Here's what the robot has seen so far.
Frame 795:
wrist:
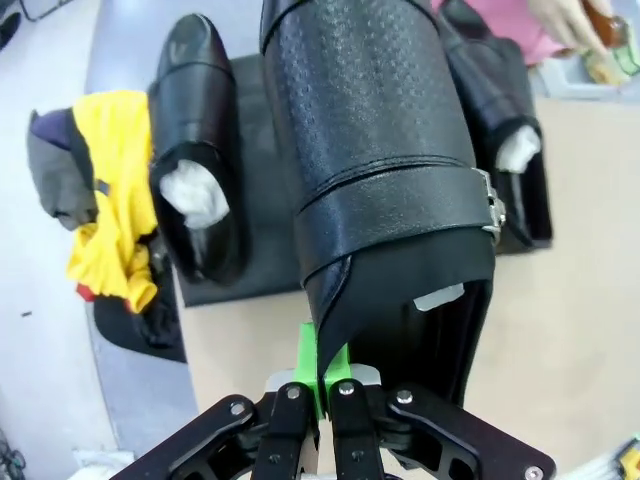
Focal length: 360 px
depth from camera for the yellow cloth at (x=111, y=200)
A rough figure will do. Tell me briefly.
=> The depth of the yellow cloth at (x=111, y=200) is 0.69 meters.
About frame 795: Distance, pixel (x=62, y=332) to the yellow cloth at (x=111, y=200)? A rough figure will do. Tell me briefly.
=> Pixel (x=62, y=332) and the yellow cloth at (x=111, y=200) sit about 1.17 meters from each other.
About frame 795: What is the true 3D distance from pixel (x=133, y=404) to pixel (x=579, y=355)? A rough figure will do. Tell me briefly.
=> A string stretched from pixel (x=133, y=404) to pixel (x=579, y=355) would measure 1.61 meters.
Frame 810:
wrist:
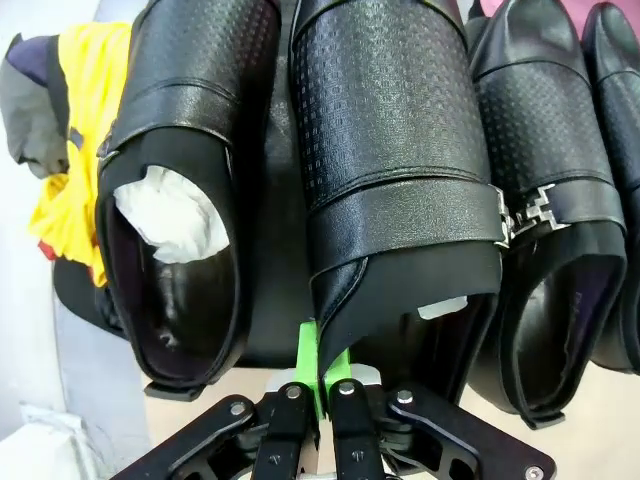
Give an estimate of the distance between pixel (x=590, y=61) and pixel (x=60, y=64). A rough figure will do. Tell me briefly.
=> The real-world distance between pixel (x=590, y=61) and pixel (x=60, y=64) is approximately 0.70 meters.
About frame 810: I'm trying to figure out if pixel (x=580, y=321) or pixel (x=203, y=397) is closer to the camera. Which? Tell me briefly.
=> Measured from the camera, the closer of pixel (x=580, y=321) and pixel (x=203, y=397) is pixel (x=580, y=321).
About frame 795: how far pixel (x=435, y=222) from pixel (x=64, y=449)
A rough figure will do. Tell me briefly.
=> The Euclidean distance from pixel (x=435, y=222) to pixel (x=64, y=449) measures 2.14 meters.
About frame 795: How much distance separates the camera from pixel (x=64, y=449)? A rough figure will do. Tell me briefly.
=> The camera is separated from pixel (x=64, y=449) by 1.33 meters.
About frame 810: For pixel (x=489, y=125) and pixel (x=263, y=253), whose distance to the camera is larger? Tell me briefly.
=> Between pixel (x=489, y=125) and pixel (x=263, y=253), the object deeper in the scene is pixel (x=263, y=253).
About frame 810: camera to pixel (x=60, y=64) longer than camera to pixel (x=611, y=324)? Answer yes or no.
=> yes
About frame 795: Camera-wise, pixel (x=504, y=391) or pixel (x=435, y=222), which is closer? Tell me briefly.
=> Between pixel (x=504, y=391) and pixel (x=435, y=222), the one more in the foreground is pixel (x=435, y=222).
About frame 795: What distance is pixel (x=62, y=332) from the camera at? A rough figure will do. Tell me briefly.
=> Measured from the camera, pixel (x=62, y=332) is 1.39 meters away.
